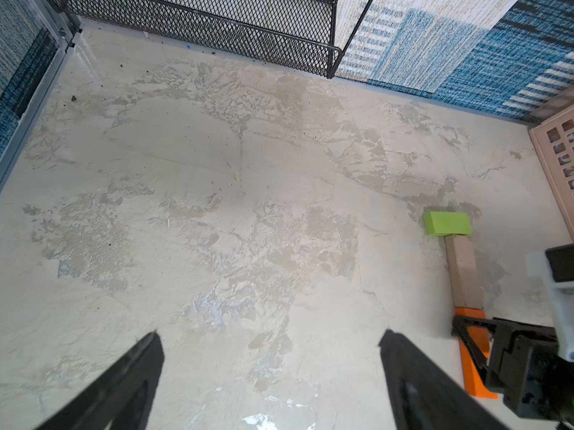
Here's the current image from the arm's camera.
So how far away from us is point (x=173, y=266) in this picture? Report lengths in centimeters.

26.7 centimeters

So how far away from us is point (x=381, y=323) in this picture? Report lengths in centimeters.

29.5 centimeters

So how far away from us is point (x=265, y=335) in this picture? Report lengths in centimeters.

26.6 centimeters

